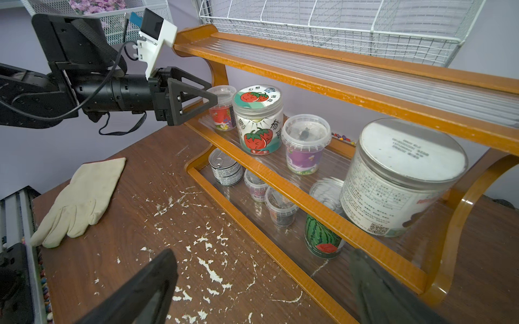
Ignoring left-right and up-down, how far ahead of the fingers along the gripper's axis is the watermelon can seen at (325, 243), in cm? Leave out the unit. 13.9
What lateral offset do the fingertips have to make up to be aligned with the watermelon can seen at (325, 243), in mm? right: 101
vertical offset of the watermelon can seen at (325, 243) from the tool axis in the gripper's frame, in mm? down: 155
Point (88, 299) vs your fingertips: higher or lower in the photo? Lower.
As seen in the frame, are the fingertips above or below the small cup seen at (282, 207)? Below.
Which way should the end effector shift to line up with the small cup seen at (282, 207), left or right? right
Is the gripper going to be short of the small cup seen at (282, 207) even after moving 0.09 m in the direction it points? Yes.
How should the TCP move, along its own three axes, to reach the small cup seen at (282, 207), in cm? right: 3.7, down: 13.9, forward: 19.9
